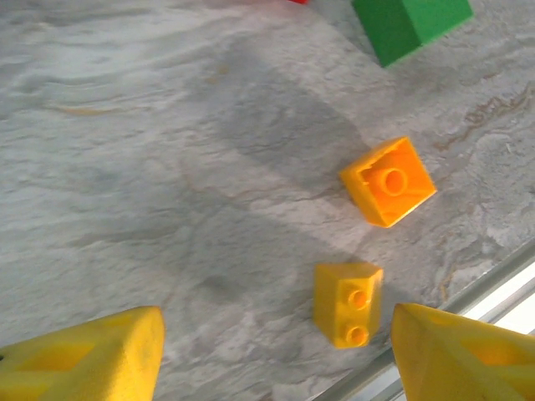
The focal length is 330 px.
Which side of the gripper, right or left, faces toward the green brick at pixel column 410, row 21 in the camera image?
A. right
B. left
A
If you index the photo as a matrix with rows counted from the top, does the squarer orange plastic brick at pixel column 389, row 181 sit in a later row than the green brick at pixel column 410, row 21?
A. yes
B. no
A
